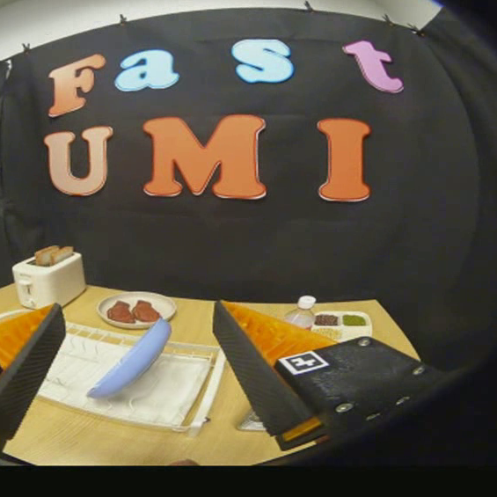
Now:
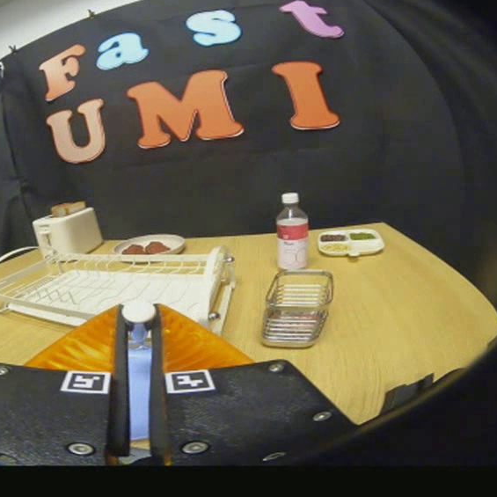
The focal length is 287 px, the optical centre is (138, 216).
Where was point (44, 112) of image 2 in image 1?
[44, 129]
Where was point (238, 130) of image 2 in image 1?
[260, 192]
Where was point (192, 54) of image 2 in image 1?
[230, 89]
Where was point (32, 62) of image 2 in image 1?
[44, 66]
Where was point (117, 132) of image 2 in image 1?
[122, 170]
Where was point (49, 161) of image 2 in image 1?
[40, 185]
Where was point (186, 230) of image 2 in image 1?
[179, 291]
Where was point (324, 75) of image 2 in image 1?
[370, 138]
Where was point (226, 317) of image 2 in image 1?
[209, 416]
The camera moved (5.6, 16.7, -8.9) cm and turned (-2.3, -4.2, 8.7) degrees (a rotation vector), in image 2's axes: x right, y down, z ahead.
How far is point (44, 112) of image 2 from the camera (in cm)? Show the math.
Match in image 1: (44, 129)
Lens distortion: too large to triangulate
Depth ≈ 105.7 cm
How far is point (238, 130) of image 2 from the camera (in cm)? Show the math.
Match in image 1: (260, 192)
Lens distortion: too large to triangulate
Depth ≈ 75.6 cm
